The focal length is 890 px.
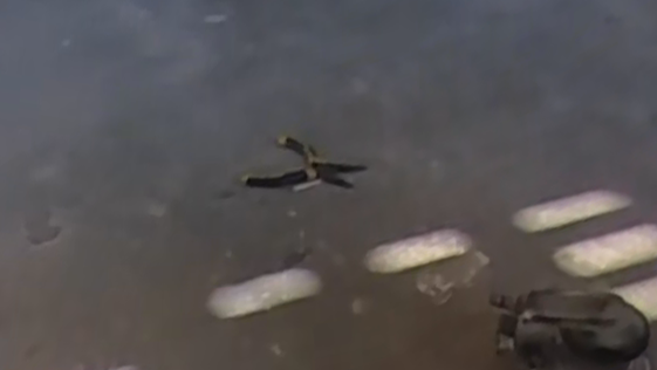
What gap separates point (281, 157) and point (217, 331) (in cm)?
32.3

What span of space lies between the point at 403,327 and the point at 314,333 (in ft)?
0.300

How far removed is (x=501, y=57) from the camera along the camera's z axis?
139.7 cm

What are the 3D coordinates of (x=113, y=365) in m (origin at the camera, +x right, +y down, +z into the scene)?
(-0.218, 0.183, 0.894)

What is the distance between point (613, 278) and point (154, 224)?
0.557m

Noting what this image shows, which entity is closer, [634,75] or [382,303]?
[382,303]

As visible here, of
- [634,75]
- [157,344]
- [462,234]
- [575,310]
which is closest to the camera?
[575,310]

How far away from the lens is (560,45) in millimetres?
1397

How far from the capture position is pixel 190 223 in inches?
43.68

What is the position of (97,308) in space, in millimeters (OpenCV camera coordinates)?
(-253, 136, 970)

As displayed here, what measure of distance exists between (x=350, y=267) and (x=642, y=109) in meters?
0.516

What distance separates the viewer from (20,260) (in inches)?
41.98

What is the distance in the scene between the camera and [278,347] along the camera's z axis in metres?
0.898

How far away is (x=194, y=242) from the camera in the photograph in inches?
42.17

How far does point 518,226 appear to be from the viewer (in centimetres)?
102.5

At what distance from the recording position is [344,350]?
88.8 centimetres

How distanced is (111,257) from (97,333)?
0.523 ft

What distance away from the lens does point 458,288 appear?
0.955 m

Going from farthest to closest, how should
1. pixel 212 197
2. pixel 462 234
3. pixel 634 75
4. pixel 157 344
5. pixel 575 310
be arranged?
pixel 634 75
pixel 212 197
pixel 462 234
pixel 157 344
pixel 575 310

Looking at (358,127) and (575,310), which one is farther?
(358,127)

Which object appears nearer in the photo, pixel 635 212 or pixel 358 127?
pixel 635 212

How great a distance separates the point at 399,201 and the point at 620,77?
1.385 ft

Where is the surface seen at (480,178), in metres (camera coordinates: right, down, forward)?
(0.198, -0.008, 1.159)
